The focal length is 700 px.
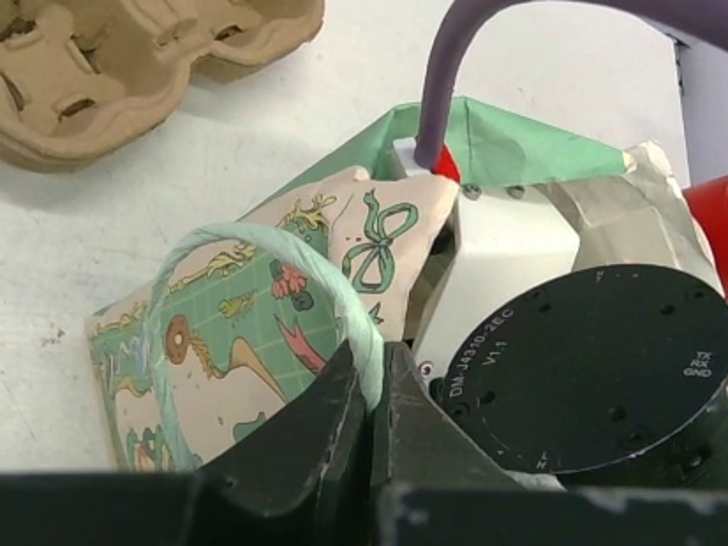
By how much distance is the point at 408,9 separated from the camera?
55.3cm

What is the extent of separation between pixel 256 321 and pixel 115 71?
0.752ft

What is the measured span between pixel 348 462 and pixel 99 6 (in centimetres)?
33.5

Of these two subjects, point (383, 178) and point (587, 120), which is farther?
point (587, 120)

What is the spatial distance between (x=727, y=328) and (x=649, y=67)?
73.3 centimetres

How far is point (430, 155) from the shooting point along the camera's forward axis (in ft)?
0.605

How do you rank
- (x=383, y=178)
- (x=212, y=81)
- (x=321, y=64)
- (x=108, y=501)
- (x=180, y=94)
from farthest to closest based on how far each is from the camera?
(x=321, y=64)
(x=212, y=81)
(x=180, y=94)
(x=383, y=178)
(x=108, y=501)

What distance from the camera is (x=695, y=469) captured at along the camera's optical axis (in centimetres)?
11.6

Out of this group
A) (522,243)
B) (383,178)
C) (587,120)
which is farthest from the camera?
(587,120)

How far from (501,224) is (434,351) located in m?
0.046

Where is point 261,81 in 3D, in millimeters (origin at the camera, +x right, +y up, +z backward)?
(-66, 125, -457)

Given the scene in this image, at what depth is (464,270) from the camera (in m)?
0.210

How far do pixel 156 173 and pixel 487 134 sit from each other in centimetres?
24.2

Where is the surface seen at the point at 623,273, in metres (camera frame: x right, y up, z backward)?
(0.056, 0.000, -0.146)

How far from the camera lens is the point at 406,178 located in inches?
7.22

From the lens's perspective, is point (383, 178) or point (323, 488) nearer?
point (323, 488)

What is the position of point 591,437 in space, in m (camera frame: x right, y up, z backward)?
(0.040, -0.029, -0.120)

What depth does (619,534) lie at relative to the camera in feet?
0.102

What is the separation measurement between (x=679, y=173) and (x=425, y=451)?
2.491 feet

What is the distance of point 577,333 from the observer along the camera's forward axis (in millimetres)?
139

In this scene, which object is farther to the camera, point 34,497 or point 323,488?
point 323,488

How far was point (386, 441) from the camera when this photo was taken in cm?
8.9

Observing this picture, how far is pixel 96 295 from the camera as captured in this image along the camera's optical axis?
36.9 cm
